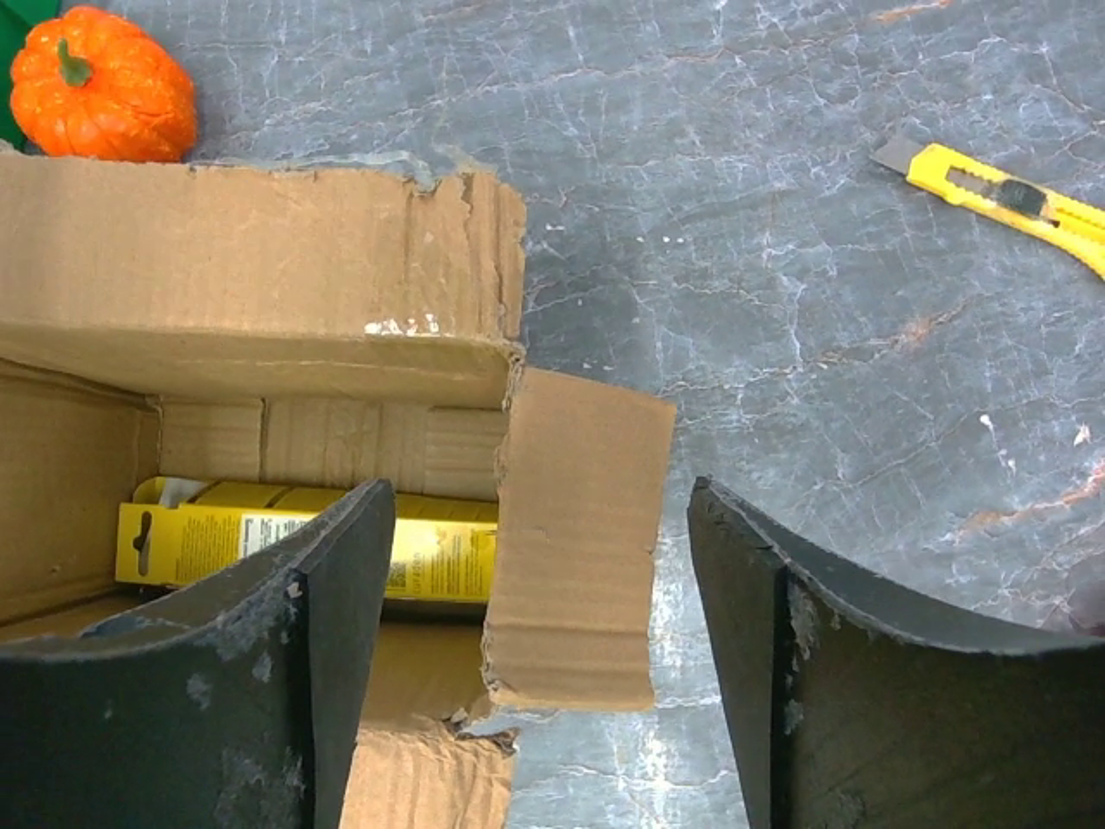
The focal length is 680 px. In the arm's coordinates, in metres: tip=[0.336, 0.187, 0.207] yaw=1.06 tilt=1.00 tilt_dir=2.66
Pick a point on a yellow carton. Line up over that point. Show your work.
Yellow carton: pixel (185, 527)
Spot straight below the gripper: (549, 496)
Error right in the picture: about -0.170 m
Error up in the picture: about -0.013 m
Picture right, in the arm's axes = (cos(yaw), sin(yaw)) = (cos(1.06), sin(1.06)) = (0.489, 0.872)
Picture up, in the arm's axes = (-sin(yaw), cos(yaw)) = (-0.872, 0.489)
Move = error right * picture right + error up * picture up = -0.170 * (0.489, 0.872) + (-0.013) * (-0.872, 0.489) = (-0.072, -0.155) m
Target = tip + move = (0.336, 0.187) + (-0.072, -0.155) = (0.264, 0.032) m
Length of the move = sqrt((-0.072)^2 + (-0.155)^2) = 0.171 m
Lined up to begin with (within 0.02 m)? 0.171 >= 0.02, so no
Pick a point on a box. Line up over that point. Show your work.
Box: pixel (213, 323)
Spot straight below the gripper: (549, 496)
Error right in the picture: about -0.105 m
Error up in the picture: about 0.055 m
Picture right, in the arm's axes = (cos(yaw), sin(yaw)) = (cos(1.06), sin(1.06)) = (0.489, 0.872)
Picture up, in the arm's axes = (-sin(yaw), cos(yaw)) = (-0.872, 0.489)
Move = error right * picture right + error up * picture up = -0.105 * (0.489, 0.872) + 0.055 * (-0.872, 0.489) = (-0.099, -0.065) m
Target = tip + move = (0.336, 0.187) + (-0.099, -0.065) = (0.237, 0.122) m
Length of the move = sqrt((-0.099)^2 + (-0.065)^2) = 0.118 m
Lined up to begin with (within 0.02 m)? 0.118 >= 0.02, so no
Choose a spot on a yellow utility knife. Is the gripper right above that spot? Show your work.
Yellow utility knife: pixel (941, 171)
Spot straight below the gripper: (549, 496)
Error right in the picture: about 0.194 m
Error up in the picture: about 0.158 m
Picture right, in the arm's axes = (cos(yaw), sin(yaw)) = (cos(1.06), sin(1.06)) = (0.489, 0.872)
Picture up, in the arm's axes = (-sin(yaw), cos(yaw)) = (-0.872, 0.489)
Move = error right * picture right + error up * picture up = 0.194 * (0.489, 0.872) + 0.158 * (-0.872, 0.489) = (-0.043, 0.246) m
Target = tip + move = (0.336, 0.187) + (-0.043, 0.246) = (0.293, 0.433) m
Length of the move = sqrt((-0.043)^2 + 0.246^2) = 0.250 m
Lined up (within 0.02 m)? 0.250 >= 0.02, so no
